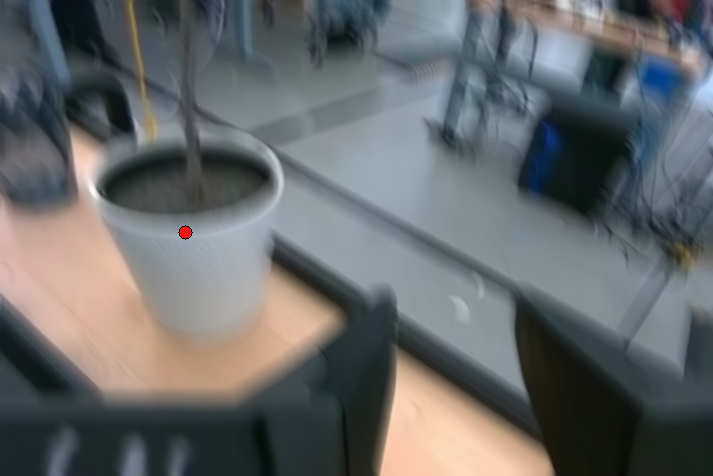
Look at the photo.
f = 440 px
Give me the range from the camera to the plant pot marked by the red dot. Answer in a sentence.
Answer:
The plant pot marked by the red dot has a depth from the camera of 27.7 centimetres.
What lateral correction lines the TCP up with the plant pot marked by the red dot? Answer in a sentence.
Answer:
Seen from the wrist camera, the plant pot marked by the red dot is offset from the fingertips by 15.4 centimetres to the left.
